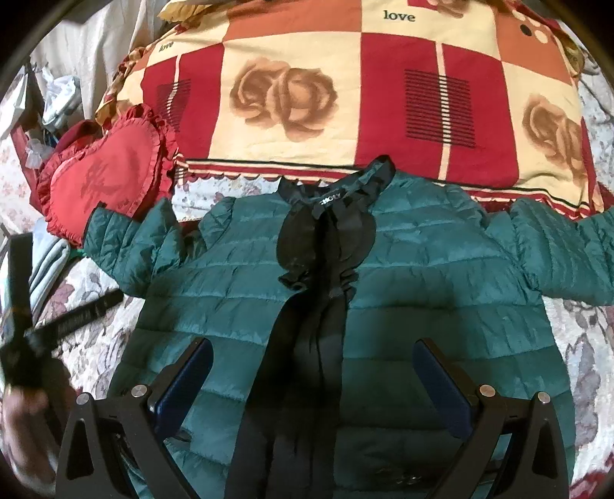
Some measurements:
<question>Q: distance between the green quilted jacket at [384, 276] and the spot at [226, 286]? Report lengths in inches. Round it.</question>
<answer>6 in</answer>
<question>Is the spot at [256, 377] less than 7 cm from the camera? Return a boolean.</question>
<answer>False</answer>
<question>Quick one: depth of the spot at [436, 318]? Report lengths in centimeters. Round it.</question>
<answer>16 cm</answer>
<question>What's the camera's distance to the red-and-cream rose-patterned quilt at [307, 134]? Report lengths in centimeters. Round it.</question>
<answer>34 cm</answer>
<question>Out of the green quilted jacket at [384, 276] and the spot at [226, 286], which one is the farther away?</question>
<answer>The spot at [226, 286]</answer>
